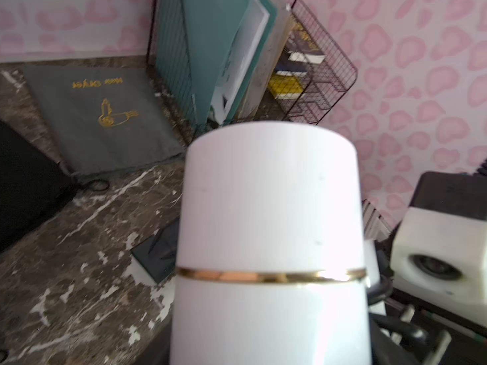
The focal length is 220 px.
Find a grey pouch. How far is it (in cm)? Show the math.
Position in the image: (102, 114)
Edge pixels: (53, 134), (150, 86)
Size in the image = √((150 − 53)² + (134 − 86)²) = 108 px
Real size ≈ 20.8 cm
Depth = focal length × real size ÷ size in the image = 220 × 20.8 ÷ 108 = 42.4 cm
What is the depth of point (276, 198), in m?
0.055
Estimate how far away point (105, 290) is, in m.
0.327
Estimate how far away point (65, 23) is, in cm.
45.1
